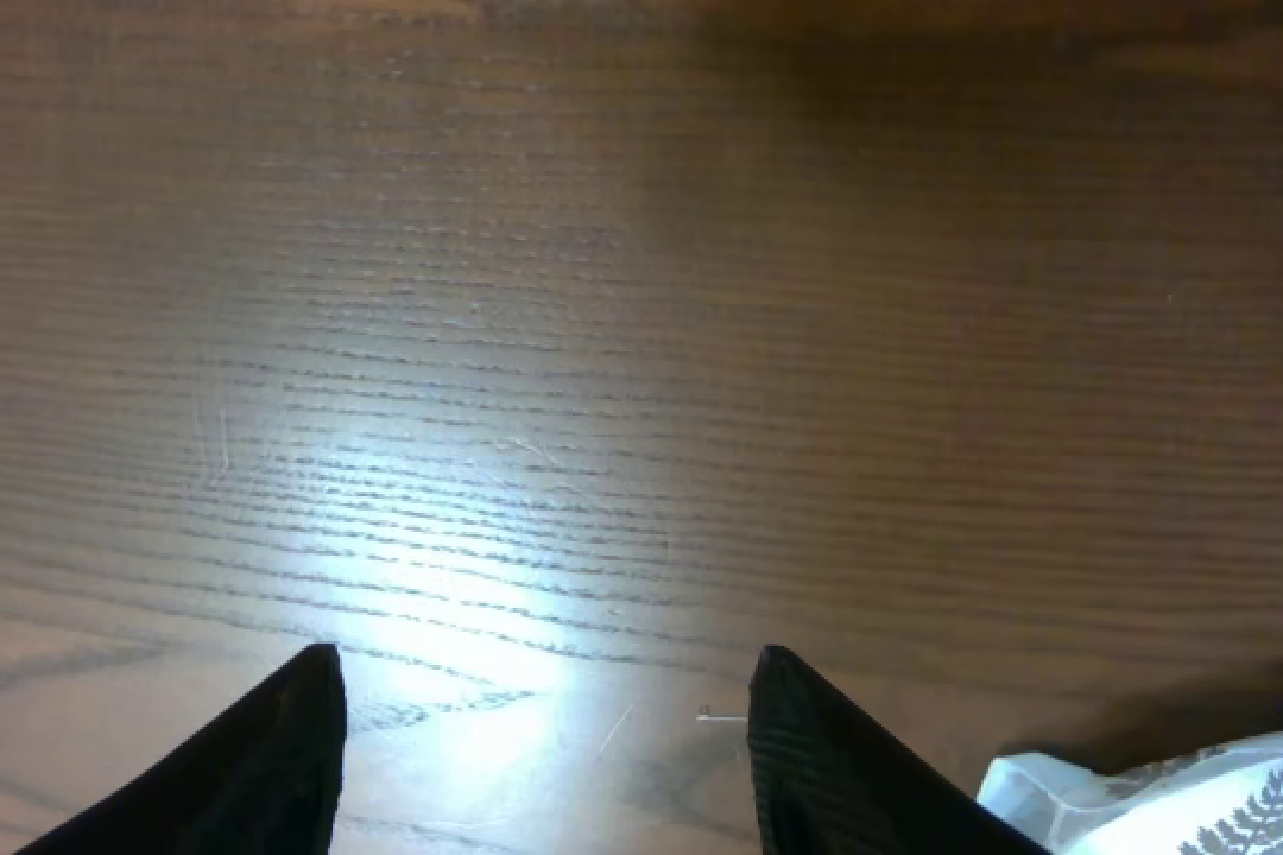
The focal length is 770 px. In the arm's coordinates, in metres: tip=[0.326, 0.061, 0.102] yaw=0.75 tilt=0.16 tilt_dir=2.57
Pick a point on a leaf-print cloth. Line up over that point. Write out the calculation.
Leaf-print cloth: pixel (1215, 803)
Where the gripper would land: (565, 441)
Error right in the image ≈ 0.175 m
Error up in the image ≈ -0.092 m
Image right, in the arm's axes = (cos(yaw), sin(yaw)) = (cos(0.75), sin(0.75)) = (0.732, 0.682)
Image up, in the arm's axes = (-sin(yaw), cos(yaw)) = (-0.682, 0.732)
Move = error right × image right + error up × image up = 0.175 × (0.732, 0.682) + (-0.092) × (-0.682, 0.732) = (0.191, 0.052) m
Target = tip + move = (0.326, 0.061) + (0.191, 0.052) = (0.517, 0.113) m
Distance to move = √(0.191² + 0.052²) = 0.198 m
Lined up before the move (within 0.02 m)? 0.198 ≥ 0.02, so no
